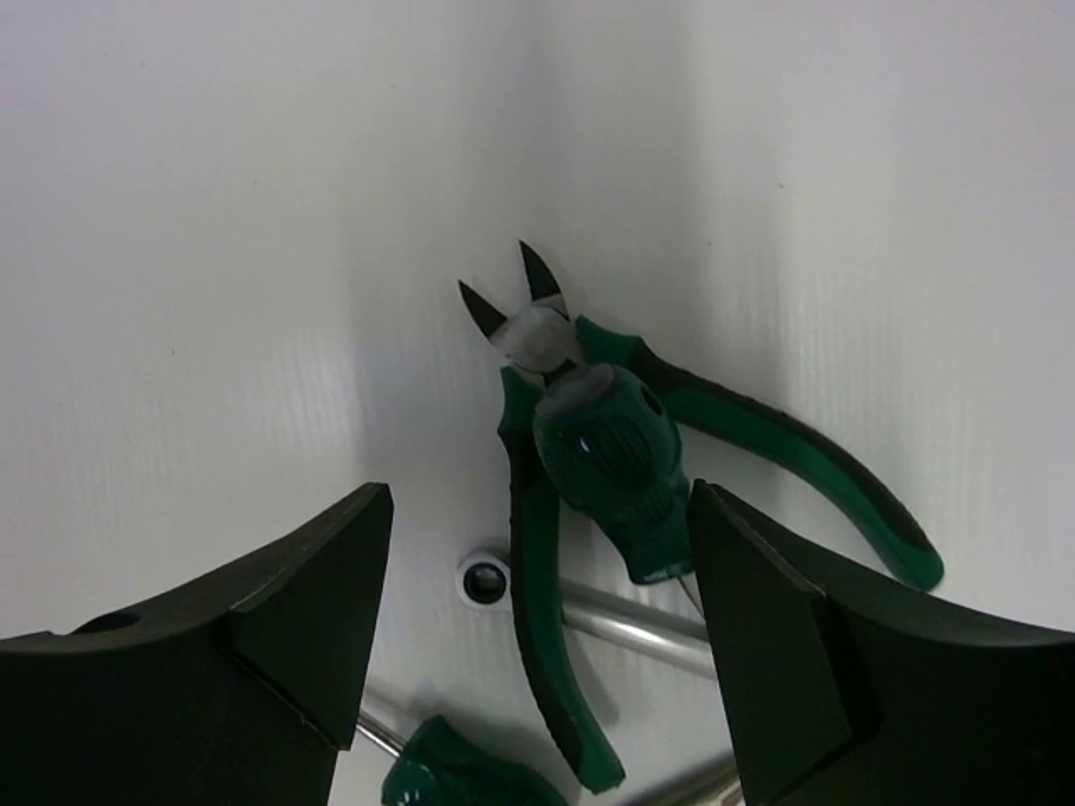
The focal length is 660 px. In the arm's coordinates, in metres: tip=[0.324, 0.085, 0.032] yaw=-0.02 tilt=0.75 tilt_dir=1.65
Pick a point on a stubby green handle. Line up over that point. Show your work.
Stubby green handle: pixel (613, 462)
Where the gripper would land: (549, 477)
Error right in the picture ~ 0.017 m
Error up in the picture ~ 0.009 m
Picture right, in the arm's axes = (cos(yaw), sin(yaw)) = (cos(-0.02), sin(-0.02)) = (1.000, -0.020)
Picture up, in the arm's axes = (-sin(yaw), cos(yaw)) = (0.020, 1.000)
Move = error right * picture right + error up * picture up = 0.017 * (1.000, -0.020) + 0.009 * (0.020, 1.000) = (0.017, 0.009) m
New position = tip + move = (0.324, 0.085) + (0.017, 0.009) = (0.341, 0.094) m
Length of the move = sqrt(0.017**2 + 0.009**2) = 0.019 m
Lined up before the move (within 0.02 m)? 0.019 < 0.02, so yes
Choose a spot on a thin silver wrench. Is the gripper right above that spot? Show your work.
Thin silver wrench: pixel (647, 618)
Where the gripper would land: (549, 477)
Error right in the picture ~ 0.027 m
Error up in the picture ~ -0.045 m
Picture right, in the arm's axes = (cos(yaw), sin(yaw)) = (cos(-0.02), sin(-0.02)) = (1.000, -0.020)
Picture up, in the arm's axes = (-sin(yaw), cos(yaw)) = (0.020, 1.000)
Move = error right * picture right + error up * picture up = 0.027 * (1.000, -0.020) + (-0.045) * (0.020, 1.000) = (0.026, -0.046) m
New position = tip + move = (0.324, 0.085) + (0.026, -0.046) = (0.350, 0.039) m
Length of the move = sqrt(0.026**2 + (-0.046)**2) = 0.053 m
Lined up (within 0.02 m)? 0.053 >= 0.02, so no
